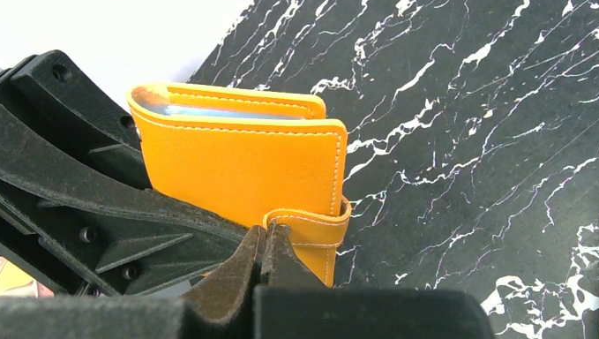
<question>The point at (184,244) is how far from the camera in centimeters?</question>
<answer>about 16.6 centimeters</answer>
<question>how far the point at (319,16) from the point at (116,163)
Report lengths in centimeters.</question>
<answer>about 45.7 centimeters</answer>
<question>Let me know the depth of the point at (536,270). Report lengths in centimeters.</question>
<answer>about 32.5 centimeters</answer>
